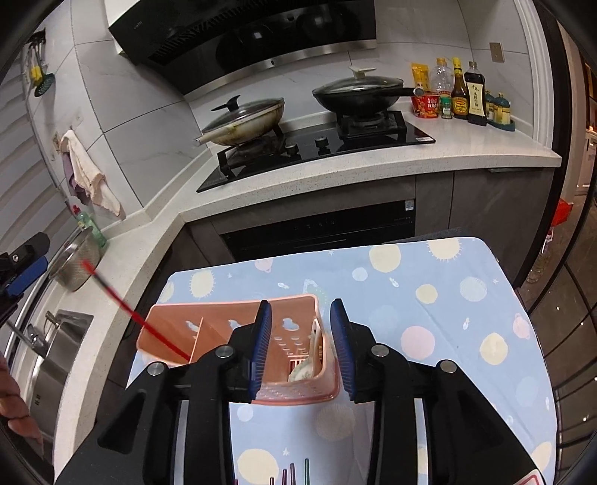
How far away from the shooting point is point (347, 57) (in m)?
0.72

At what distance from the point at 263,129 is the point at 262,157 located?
9.8 centimetres

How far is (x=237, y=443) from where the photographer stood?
0.685 ft

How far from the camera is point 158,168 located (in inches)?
27.82

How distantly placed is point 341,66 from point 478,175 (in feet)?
2.39

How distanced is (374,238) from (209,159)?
34.48 inches

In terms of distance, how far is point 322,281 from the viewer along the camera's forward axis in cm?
36.6

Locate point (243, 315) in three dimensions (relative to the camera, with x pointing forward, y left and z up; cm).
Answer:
(20.9, 5.4, -6.1)

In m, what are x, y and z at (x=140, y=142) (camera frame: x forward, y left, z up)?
(0.609, 0.565, 0.383)

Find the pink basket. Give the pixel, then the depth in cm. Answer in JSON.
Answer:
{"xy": [218, 332], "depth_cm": 23.5}

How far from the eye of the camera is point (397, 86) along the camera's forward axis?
1.737 feet

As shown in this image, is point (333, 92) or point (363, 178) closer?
point (363, 178)

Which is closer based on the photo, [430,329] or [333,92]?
[430,329]

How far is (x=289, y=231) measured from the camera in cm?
67.1

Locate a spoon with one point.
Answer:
(302, 372)

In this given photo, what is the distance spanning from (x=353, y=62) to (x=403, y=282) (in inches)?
37.95

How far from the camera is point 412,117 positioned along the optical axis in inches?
30.26

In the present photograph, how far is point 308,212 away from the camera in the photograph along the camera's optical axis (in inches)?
24.28

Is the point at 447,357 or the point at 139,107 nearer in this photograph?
the point at 447,357

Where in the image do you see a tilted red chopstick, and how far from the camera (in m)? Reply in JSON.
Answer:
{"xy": [149, 328], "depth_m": 0.192}
